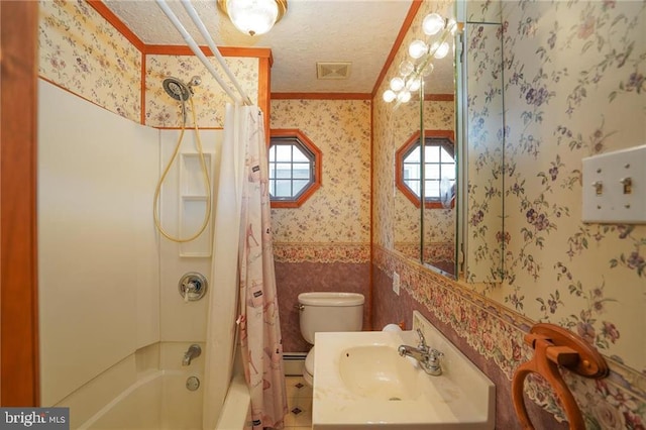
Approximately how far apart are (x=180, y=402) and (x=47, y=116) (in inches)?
62.9

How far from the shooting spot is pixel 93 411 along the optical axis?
1.23 meters

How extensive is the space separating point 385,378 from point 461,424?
417 millimetres

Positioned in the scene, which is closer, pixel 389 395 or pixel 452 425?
pixel 452 425

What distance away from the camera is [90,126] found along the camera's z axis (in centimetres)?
121

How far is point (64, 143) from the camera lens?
3.61 ft

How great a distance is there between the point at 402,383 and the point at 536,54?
3.60 feet

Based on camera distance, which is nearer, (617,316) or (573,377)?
(617,316)

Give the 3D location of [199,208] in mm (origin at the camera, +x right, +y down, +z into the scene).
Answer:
(-758, -40, 1583)

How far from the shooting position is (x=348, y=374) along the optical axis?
0.99 meters

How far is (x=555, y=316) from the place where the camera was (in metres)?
0.50

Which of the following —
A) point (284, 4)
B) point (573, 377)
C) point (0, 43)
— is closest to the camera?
point (0, 43)

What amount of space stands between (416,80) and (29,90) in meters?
1.21

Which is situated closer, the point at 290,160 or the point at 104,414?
the point at 104,414

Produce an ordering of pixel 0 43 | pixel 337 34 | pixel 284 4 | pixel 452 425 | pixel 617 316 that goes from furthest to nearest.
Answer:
pixel 337 34 → pixel 284 4 → pixel 452 425 → pixel 617 316 → pixel 0 43

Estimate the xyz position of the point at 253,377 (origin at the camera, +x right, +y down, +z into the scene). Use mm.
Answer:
(-363, 851, 1356)

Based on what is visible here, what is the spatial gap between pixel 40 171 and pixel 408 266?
163 cm

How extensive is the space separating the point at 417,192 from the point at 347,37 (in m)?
1.00

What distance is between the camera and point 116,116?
1353 millimetres

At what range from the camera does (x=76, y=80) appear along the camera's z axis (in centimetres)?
117

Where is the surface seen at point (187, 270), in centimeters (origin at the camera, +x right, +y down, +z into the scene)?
(-83, 34, 158)

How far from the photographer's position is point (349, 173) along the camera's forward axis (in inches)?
85.9

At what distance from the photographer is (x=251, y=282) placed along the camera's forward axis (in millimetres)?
1393
